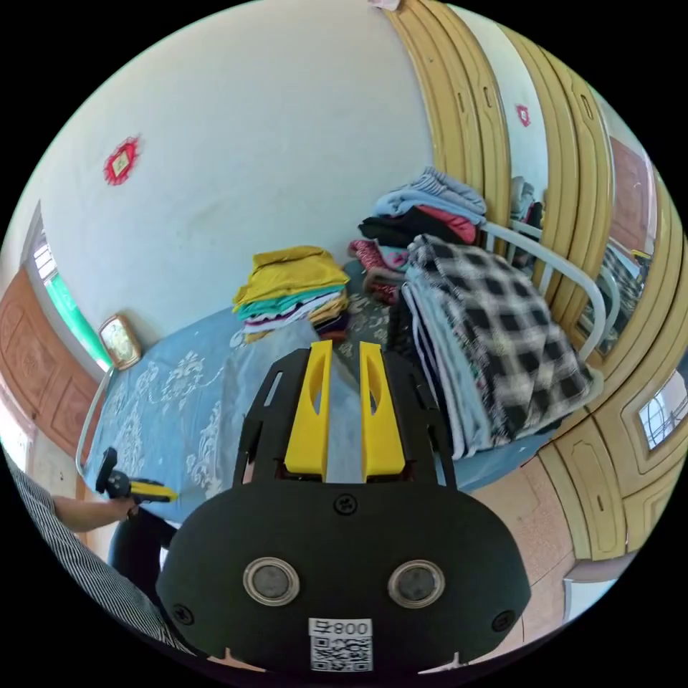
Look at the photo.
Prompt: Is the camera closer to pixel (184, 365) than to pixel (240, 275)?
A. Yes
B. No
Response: A

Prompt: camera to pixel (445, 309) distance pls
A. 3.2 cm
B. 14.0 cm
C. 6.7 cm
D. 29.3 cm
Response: D

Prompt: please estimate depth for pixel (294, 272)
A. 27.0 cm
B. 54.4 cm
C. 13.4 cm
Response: B

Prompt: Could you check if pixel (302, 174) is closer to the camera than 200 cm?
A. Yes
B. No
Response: A

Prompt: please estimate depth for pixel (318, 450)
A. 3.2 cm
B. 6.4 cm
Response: B

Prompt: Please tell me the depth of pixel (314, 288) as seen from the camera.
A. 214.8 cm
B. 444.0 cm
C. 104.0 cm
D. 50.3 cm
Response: D

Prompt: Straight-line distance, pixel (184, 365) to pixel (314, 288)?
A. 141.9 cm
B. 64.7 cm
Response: B

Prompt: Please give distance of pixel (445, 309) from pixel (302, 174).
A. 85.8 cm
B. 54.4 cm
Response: A

